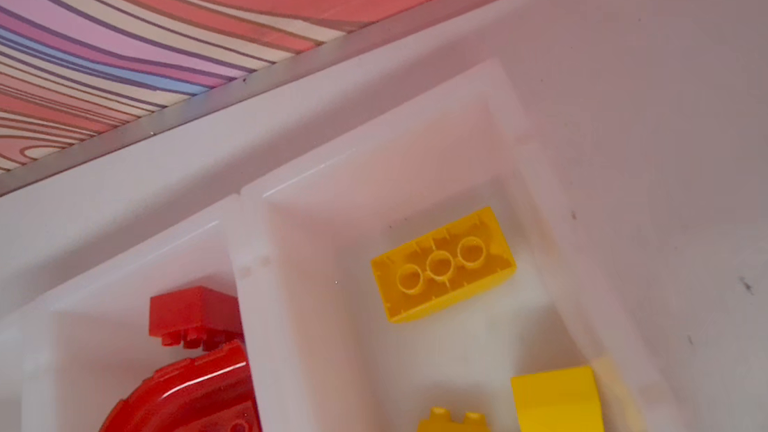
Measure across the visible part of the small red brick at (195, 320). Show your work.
Actual span ≈ 3.0 cm
Edges: (195, 286), (195, 348)
Apparent span = 348 − 286 = 62 px
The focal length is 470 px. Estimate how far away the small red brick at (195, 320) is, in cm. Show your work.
Distance from the camera = focal length × actual span ÷ apparent span = 470 × 3.0 ÷ 62 = 22.7 cm
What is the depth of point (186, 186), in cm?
32.8
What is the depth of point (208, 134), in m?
0.34
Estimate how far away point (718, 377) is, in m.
0.20
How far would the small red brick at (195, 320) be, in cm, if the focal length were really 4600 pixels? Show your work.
Distance from the camera = focal length × actual span ÷ apparent span = 4600 × 3.0 ÷ 62 = 222.6 cm
